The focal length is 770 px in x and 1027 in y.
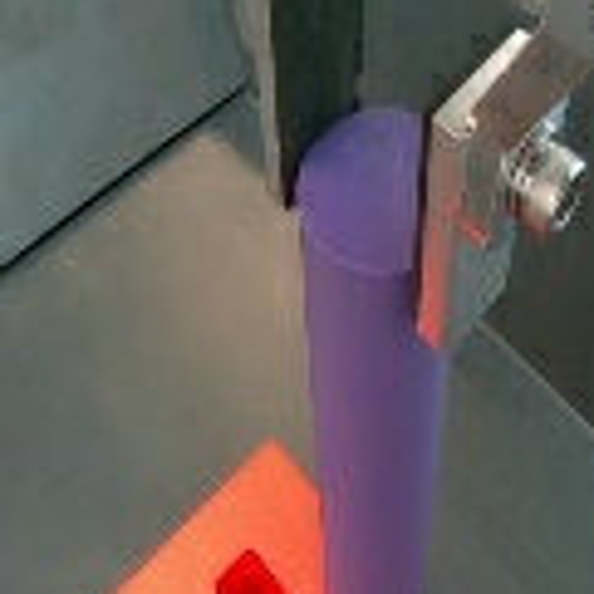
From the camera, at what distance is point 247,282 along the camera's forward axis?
1.661 feet

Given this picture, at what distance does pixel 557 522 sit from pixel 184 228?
11.10 inches

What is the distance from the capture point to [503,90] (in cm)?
11.4

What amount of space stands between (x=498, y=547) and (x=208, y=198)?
268 mm

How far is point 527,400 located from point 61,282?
0.30 meters

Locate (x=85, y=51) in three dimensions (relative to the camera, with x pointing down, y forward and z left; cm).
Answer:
(-12.5, 54.4, 14.3)

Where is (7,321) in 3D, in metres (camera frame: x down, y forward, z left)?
(0.013, 0.497, 0.183)

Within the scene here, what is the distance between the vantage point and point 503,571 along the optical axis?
0.40 m

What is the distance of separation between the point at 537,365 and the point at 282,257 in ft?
0.57

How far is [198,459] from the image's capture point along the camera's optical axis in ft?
1.45

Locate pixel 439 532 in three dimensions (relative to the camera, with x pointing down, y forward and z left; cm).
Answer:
(9.7, 41.1, -7.8)

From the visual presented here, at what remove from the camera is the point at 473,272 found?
0.429 ft

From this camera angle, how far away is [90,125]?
544 mm

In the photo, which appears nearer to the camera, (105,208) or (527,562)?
(527,562)

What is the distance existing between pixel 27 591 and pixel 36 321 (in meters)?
0.14

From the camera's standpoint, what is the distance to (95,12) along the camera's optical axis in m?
0.55

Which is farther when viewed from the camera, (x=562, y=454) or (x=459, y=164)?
(x=562, y=454)

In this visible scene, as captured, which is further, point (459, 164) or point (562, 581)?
point (562, 581)

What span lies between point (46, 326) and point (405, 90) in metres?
0.25

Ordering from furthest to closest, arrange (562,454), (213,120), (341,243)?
1. (213,120)
2. (562,454)
3. (341,243)

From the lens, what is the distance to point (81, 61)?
54.3 centimetres

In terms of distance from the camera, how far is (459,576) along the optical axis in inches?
15.66

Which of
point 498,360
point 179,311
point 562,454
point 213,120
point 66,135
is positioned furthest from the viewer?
point 213,120
